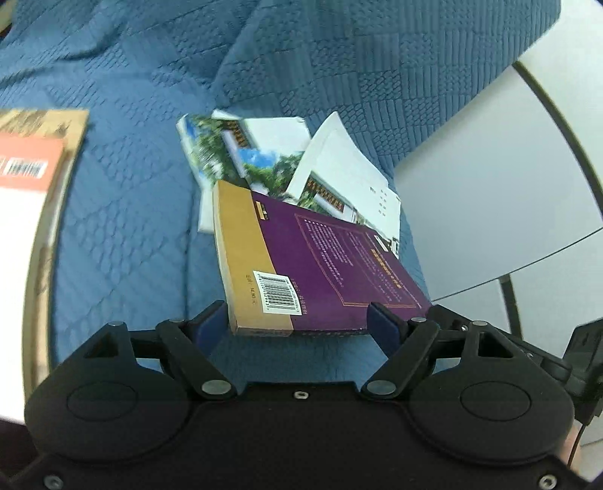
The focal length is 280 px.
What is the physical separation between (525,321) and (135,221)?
567 millimetres

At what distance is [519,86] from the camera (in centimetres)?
35.7

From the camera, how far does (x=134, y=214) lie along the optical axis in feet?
0.684

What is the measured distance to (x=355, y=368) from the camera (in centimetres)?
27.3

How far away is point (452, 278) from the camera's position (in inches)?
19.23

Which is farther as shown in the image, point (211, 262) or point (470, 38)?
point (470, 38)

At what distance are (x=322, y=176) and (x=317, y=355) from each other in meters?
0.218

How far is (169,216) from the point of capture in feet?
0.746

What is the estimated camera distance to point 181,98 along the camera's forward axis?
0.943 feet

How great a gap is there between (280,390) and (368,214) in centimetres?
35.6

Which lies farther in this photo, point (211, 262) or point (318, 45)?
point (318, 45)

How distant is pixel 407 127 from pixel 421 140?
0.045m

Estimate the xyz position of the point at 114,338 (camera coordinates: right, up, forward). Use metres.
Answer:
(-0.064, -0.034, 0.077)

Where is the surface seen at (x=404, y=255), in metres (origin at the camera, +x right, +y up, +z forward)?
(0.161, -0.026, 0.418)

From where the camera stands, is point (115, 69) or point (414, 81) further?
point (414, 81)

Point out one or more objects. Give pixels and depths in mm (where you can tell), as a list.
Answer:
- blue quilted cover [124, 226]: 200 mm
- purple book [332, 264]
- white panel [490, 189]: 430 mm
- orange-and-white book [26, 181]
- white booklet [351, 166]: 415 mm
- photo pamphlet [241, 151]: 304 mm

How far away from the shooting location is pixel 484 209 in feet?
1.445

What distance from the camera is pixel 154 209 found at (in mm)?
222
